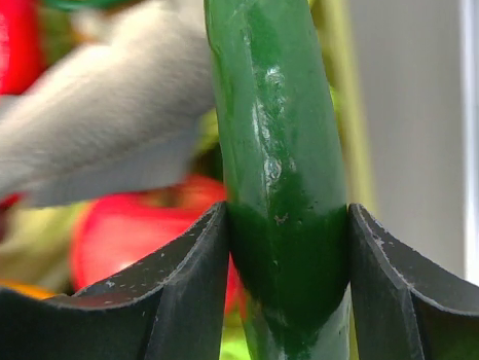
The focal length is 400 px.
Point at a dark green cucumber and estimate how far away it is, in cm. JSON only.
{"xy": [275, 112], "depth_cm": 11.9}
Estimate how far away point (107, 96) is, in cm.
16.9
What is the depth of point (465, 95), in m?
0.401
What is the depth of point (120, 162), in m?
0.175
